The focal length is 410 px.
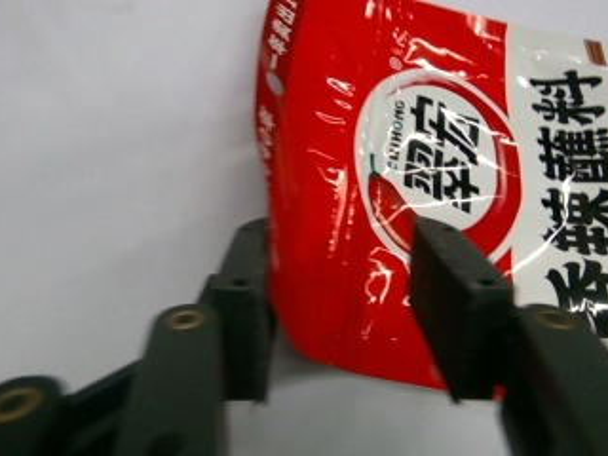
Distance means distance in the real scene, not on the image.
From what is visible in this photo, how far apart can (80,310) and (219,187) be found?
0.187 feet

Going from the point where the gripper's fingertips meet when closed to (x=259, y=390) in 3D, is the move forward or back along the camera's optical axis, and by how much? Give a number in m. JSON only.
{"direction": "back", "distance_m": 0.035}

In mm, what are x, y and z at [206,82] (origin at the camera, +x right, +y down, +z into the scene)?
(-38, -57, 162)

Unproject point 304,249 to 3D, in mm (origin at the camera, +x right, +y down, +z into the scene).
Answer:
(0, 7, 124)

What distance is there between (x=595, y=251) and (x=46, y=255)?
0.578ft

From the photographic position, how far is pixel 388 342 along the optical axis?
0.12 metres

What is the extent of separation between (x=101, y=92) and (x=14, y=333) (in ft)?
0.29

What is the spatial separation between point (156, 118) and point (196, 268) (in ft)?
0.20

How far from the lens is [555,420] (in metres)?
0.05

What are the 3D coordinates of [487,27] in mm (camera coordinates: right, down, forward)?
(80, -88, 180)

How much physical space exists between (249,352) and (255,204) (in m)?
0.07

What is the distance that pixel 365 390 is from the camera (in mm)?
116

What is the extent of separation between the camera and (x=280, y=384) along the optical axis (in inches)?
4.56

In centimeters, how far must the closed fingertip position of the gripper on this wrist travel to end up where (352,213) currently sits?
2.4

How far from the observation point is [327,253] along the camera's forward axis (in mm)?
126

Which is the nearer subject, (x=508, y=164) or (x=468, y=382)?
(x=468, y=382)

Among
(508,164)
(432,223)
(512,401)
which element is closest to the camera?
(512,401)

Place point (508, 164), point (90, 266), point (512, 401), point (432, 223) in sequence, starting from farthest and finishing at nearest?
point (508, 164), point (90, 266), point (432, 223), point (512, 401)

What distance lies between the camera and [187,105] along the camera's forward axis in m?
0.16

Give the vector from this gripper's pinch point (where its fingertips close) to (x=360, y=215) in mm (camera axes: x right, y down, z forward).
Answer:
(9, -11, 20)

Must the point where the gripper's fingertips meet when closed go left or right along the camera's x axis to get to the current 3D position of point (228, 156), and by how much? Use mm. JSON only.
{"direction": "left", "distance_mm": 36}

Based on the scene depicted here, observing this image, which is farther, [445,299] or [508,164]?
[508,164]

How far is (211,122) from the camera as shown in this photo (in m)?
0.15

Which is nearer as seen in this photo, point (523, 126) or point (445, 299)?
point (445, 299)

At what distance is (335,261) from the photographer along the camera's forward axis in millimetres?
125

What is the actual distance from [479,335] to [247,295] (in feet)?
0.14

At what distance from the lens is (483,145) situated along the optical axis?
154 mm
